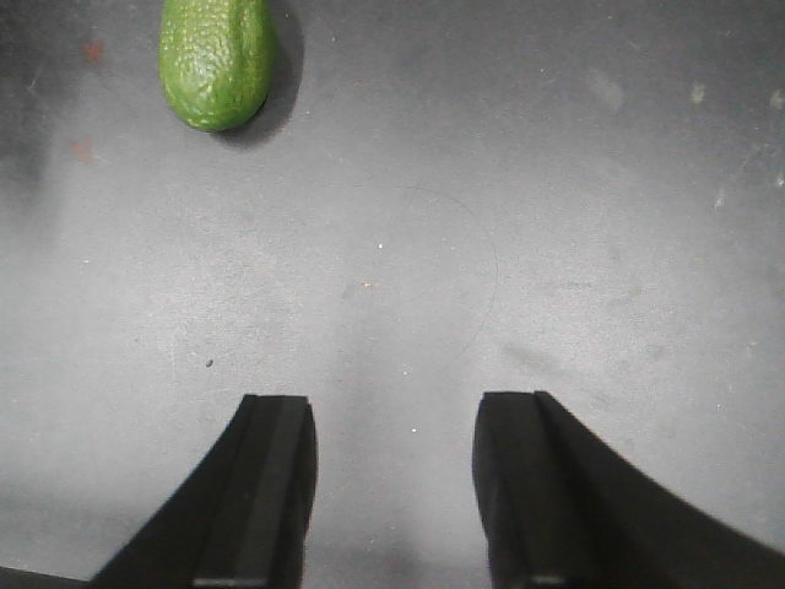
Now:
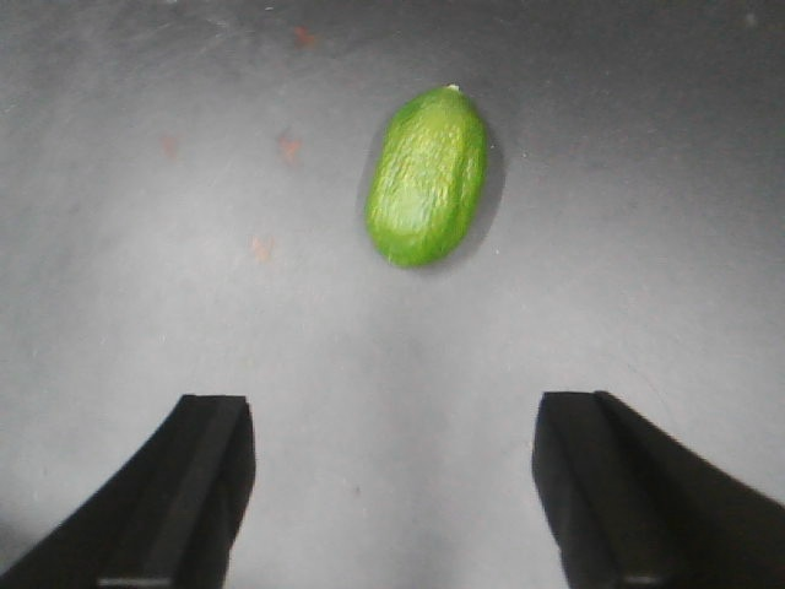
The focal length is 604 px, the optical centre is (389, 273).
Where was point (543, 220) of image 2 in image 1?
[345, 75]
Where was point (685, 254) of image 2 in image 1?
[478, 83]
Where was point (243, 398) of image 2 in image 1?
on the gripper
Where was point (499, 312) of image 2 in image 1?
[318, 168]
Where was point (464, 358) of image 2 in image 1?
[292, 218]
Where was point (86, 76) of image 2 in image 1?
out of view
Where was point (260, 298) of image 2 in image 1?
[86, 198]
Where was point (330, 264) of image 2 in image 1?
[150, 153]
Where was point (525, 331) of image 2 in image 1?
[345, 182]
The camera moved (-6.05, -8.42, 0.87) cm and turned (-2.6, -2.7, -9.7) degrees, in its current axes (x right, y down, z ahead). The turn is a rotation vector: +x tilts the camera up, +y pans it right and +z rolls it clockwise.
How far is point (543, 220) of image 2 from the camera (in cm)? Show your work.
Same point in image 1: (345, 75)
Lens distortion: small
Corrected for the turn = (345, 75) rotated by (2.6, 2.7, 9.7) degrees = (410, 42)
Parallax in y = 42 - 220 = -178 px
Pixels from centre = 42 - 273 = -231 px
Depth = (focal length * move down - pixels from centre * move ahead) / parallax = (604 * (-8.42) - (-231) * 0.87) / (-178) = (-5085.68 - (-200.97)) / (-178) = -4884.71 / (-178) = 27.4 cm
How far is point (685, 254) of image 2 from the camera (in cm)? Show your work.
Same point in image 1: (478, 83)
Lens distortion: small
Corrected for the turn = (478, 83) rotated by (2.6, 2.7, 9.7) degrees = (543, 71)
Parallax in y = 71 - 254 = -183 px
Pixels from centre = 71 - 273 = -202 px
Depth = (focal length * move down - pixels from centre * move ahead) / parallax = (604 * (-8.42) - (-202) * 0.87) / (-183) = (-5085.68 - (-175.74)) / (-183) = -4909.94 / (-183) = 26.8 cm
